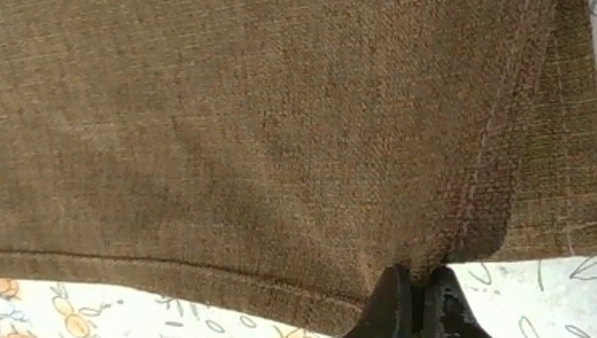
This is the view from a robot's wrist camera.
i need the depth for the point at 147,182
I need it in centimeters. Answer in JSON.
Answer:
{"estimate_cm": 23.5}
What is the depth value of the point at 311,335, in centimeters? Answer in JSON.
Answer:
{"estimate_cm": 23.2}
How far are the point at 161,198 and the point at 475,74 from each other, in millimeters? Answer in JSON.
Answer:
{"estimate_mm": 118}
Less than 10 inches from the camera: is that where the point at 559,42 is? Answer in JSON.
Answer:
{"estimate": true}
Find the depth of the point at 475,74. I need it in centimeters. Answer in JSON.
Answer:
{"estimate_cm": 15.8}
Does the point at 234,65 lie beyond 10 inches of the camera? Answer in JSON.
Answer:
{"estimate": false}
